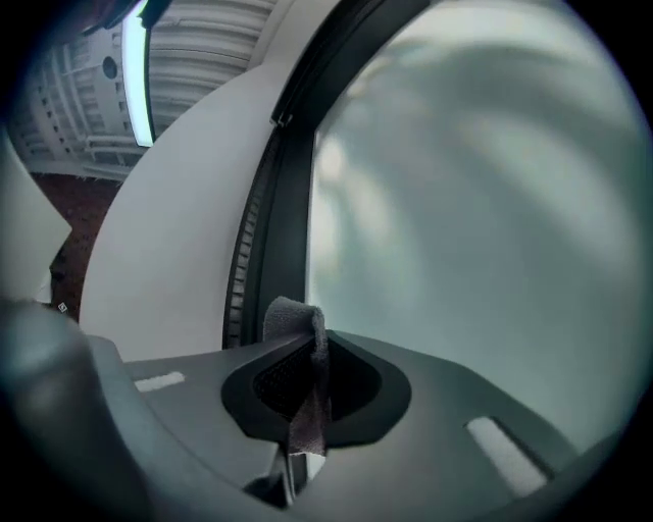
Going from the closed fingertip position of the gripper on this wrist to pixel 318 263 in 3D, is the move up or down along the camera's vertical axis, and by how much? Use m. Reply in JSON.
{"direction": "up", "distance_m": 0.046}

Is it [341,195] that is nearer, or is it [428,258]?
[428,258]

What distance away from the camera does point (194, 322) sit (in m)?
0.189

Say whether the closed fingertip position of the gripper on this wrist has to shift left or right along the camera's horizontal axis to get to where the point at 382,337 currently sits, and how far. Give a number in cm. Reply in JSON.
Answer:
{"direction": "right", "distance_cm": 4.5}

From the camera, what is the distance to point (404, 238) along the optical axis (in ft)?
0.306

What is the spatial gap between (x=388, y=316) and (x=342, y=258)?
70 millimetres

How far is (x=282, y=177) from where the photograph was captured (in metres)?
0.245

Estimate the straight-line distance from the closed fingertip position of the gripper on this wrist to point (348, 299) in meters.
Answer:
0.039

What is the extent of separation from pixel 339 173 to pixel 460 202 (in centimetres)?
15.0

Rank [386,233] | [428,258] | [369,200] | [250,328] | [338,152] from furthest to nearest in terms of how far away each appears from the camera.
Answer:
[338,152] > [250,328] > [369,200] > [386,233] > [428,258]

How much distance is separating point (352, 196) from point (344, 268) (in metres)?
0.074

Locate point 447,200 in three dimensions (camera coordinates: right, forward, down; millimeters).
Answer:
(69, 71, -33)

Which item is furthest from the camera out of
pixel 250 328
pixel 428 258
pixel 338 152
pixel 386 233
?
pixel 338 152

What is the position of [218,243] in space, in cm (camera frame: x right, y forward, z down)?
(-19.1, 24.4, -2.6)

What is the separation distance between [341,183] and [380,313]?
149mm

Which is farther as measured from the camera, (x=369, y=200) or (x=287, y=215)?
(x=287, y=215)

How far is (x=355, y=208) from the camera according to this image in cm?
14.2

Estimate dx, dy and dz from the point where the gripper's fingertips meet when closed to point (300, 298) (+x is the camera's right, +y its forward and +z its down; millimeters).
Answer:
(-26, 89, 0)

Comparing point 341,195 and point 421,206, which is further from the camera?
point 341,195

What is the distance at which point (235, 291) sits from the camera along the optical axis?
0.150m

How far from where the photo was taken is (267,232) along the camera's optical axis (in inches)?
7.80

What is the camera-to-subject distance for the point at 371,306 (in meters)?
0.106

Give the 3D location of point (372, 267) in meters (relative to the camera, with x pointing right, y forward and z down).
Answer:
(0.035, 0.112, 0.008)

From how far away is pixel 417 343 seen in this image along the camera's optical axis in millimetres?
72

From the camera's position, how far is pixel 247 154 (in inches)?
12.96

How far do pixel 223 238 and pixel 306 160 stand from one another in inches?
8.88

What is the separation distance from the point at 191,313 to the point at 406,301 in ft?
0.948
